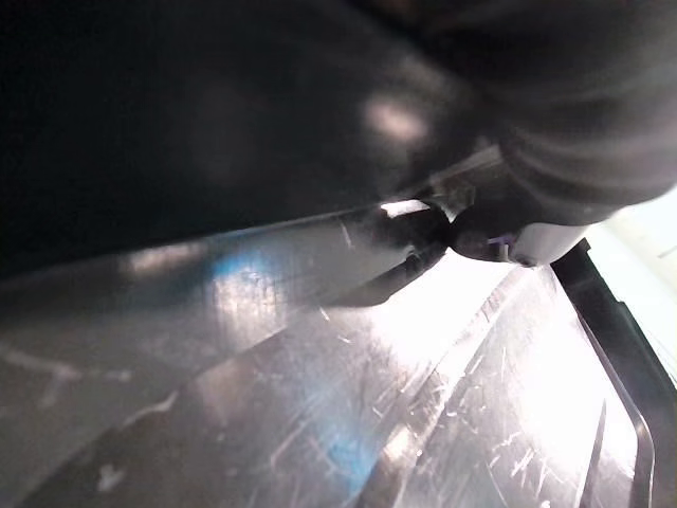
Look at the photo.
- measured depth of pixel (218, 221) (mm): 71
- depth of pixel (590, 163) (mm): 72
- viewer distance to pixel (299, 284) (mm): 84
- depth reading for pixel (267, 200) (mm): 76
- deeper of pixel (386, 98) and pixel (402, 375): pixel (402, 375)
